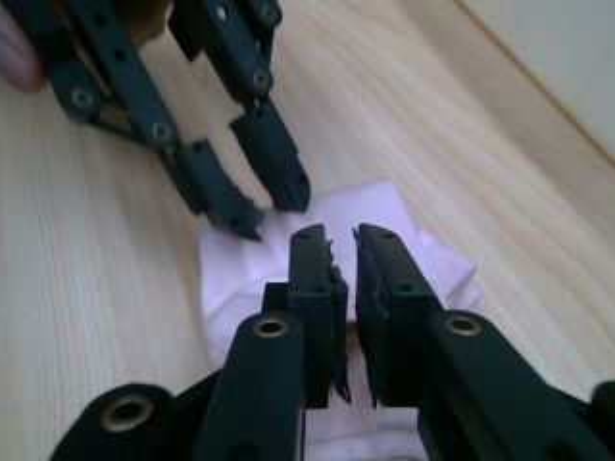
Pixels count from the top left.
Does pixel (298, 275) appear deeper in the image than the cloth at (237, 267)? No.
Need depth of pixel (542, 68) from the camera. 228 mm.
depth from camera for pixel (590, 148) 215 mm.
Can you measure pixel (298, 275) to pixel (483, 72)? 225 mm.
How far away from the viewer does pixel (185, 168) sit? 136 mm.
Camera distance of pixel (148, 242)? 174 mm.
